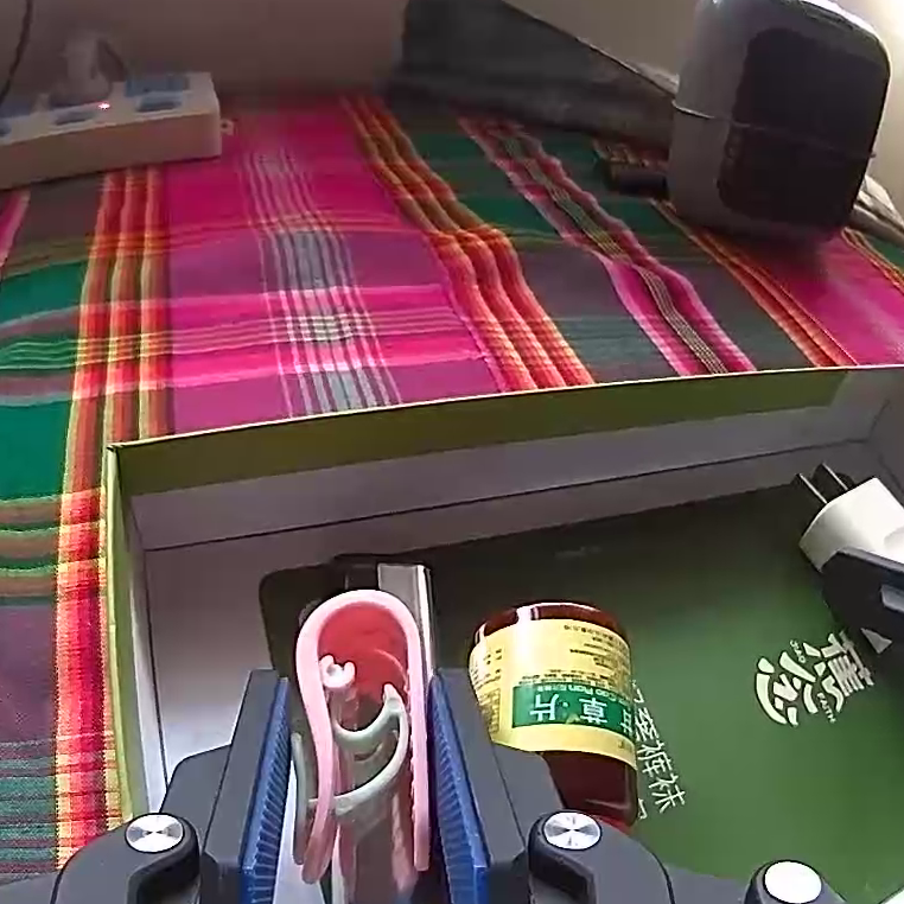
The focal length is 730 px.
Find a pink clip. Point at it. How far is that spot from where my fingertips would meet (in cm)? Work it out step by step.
Where the fingertips would meet: at (350, 695), depth ≈ 13.1 cm
Pink clip: at (356, 648), depth ≈ 12.0 cm
Ahead = object depth - fingertip depth = 12.0 - 13.1 = -1.1 cm
Right of the fingertips ≈ 0.1 cm
Down from the fingertips ≈ -1.1 cm
Distance = √(ahead² + right² + down²) = √((-1.1)² + 0.1² + (-1.1)²) = 1.6 cm
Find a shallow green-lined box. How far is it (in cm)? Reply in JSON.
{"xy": [653, 503], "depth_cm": 18.5}
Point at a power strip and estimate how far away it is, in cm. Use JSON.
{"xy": [165, 118], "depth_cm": 30.2}
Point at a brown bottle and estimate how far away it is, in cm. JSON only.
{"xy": [547, 663], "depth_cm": 11.8}
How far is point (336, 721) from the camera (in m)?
0.112
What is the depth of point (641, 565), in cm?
17.3
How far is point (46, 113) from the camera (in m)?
0.304
